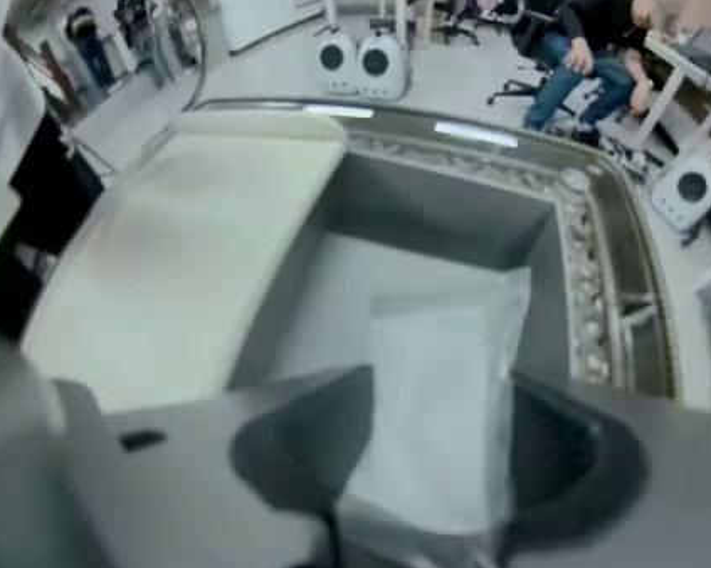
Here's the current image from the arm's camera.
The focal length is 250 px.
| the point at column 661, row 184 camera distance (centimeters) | 64.1 |
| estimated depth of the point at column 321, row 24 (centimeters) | 281.3 |
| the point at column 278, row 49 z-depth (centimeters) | 239.8 |
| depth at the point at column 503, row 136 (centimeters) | 21.0 |
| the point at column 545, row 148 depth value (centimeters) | 19.6 |
